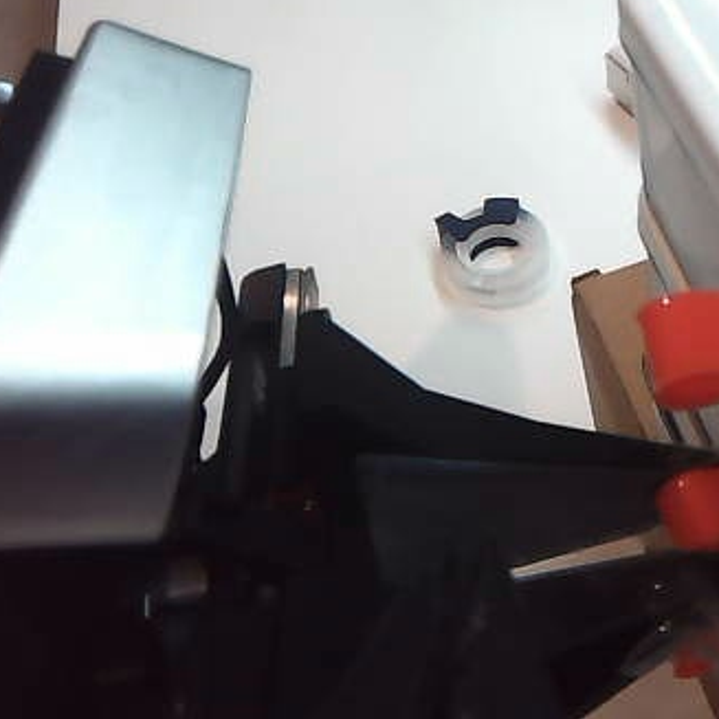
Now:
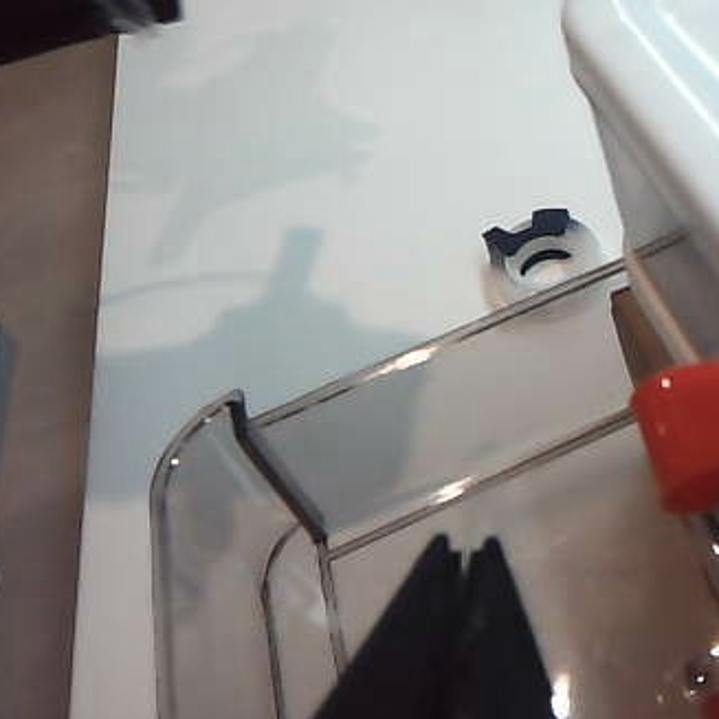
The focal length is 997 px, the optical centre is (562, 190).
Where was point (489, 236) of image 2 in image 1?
[441, 220]
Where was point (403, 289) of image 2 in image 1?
[351, 268]
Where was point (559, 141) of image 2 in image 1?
[509, 132]
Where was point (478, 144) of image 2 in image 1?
[429, 130]
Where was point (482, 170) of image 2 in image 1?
[433, 156]
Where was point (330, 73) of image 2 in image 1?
[281, 50]
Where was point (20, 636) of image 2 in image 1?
out of view
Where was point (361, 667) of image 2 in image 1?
on the gripper
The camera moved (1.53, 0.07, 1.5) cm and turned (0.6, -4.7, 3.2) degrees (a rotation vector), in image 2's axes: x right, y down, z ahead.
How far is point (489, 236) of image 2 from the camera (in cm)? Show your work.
In image 1: (441, 220)
Lens distortion: small
Without the rotation = (441, 220) rotated by (-0.6, 4.7, -3.2) degrees = (525, 235)
Disparity in x = 525 - 489 = 36 px
Pixels from centre = 525 - 562 = -37 px
Depth = (focal length * move right - pixels from centre * move ahead) / disparity = (997 * 1.53 - (-37) * 1.5) / 36 = (1525.41 - (-55.5)) / 36 = 1580.91 / 36 = 43.9 cm
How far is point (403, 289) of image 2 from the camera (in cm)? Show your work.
In image 1: (351, 268)
Lens distortion: small
Without the rotation = (351, 268) rotated by (-0.6, 4.7, -3.2) degrees = (440, 287)
Disparity in x = 440 - 403 = 37 px
Pixels from centre = 440 - 562 = -122 px
Depth = (focal length * move right - pixels from centre * move ahead) / disparity = (997 * 1.53 - (-122) * 1.5) / 37 = (1525.41 - (-183)) / 37 = 1708.41 / 37 = 46.2 cm
